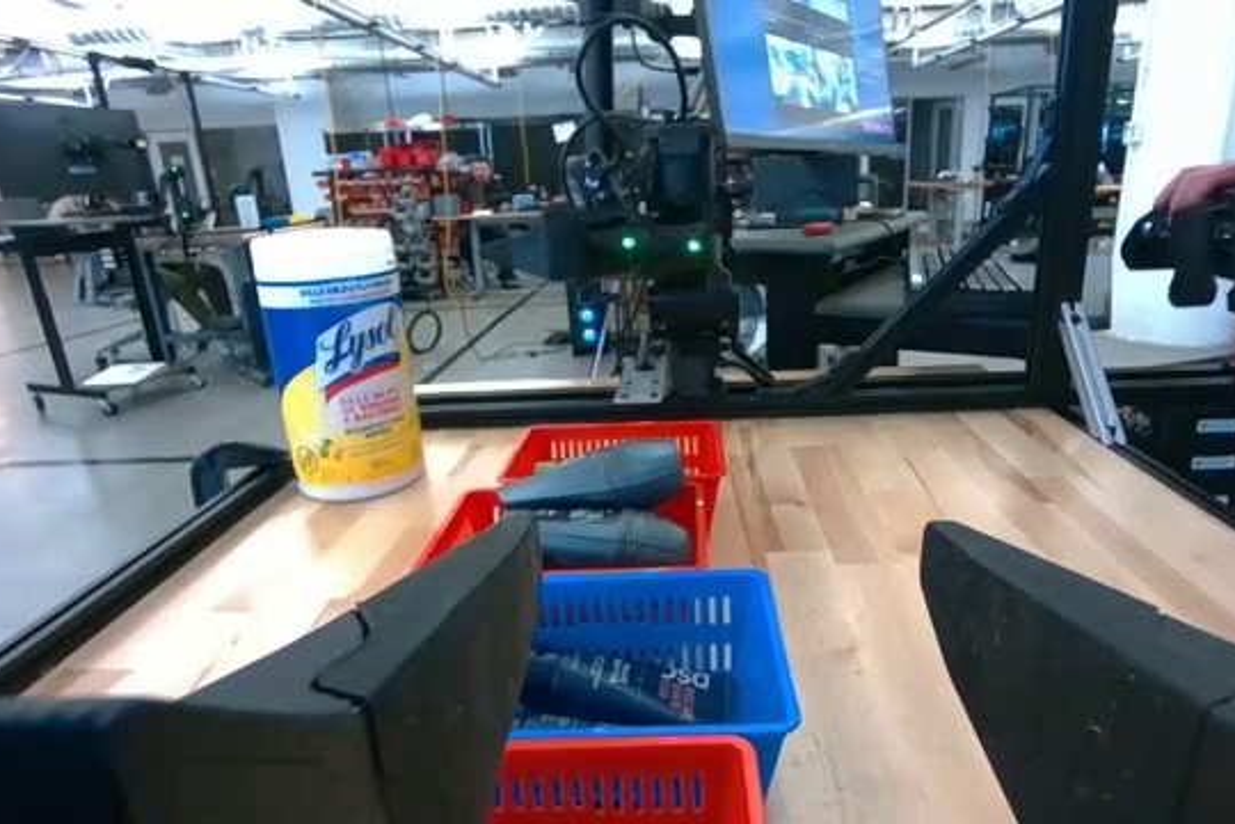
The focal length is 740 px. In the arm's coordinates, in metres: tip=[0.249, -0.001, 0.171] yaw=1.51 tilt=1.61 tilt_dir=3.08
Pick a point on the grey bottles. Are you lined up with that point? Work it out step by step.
Grey bottles: at (591, 479)
Going straight down, the gripper lands: below the image
Offset right in the image ≈ -0.064 m
Offset up in the image ≈ 0.336 m
Image right, in the arm's axes = (cos(yaw), sin(yaw)) = (cos(1.51), sin(1.51)) = (0.061, 0.998)
Image up, in the arm's axes = (-sin(yaw), cos(yaw)) = (-0.998, 0.061)
Move = offset right × image right + offset up × image up = -0.064 × (0.061, 0.998) + 0.336 × (-0.998, 0.061) = (-0.339, -0.043) m
Goal = tip + move = (0.249, -0.001) + (-0.339, -0.043) = (-0.090, -0.044) m
Length of the move = √((-0.339)² + (-0.043)²) = 0.342 m
Lined up (within 0.02 m)? 0.342 ≥ 0.02, so no
